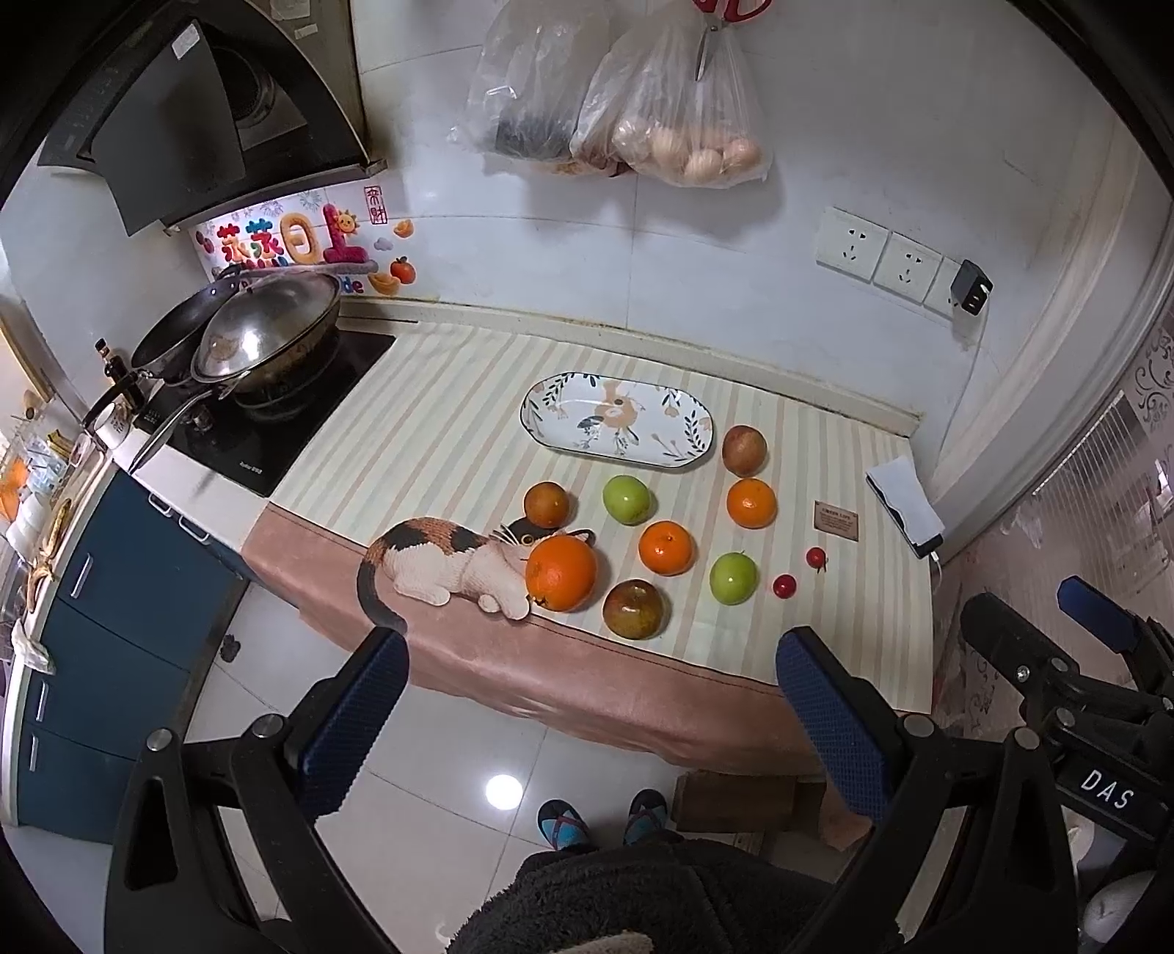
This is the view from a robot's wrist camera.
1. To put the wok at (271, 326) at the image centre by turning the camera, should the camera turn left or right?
left
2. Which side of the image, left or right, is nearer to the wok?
left
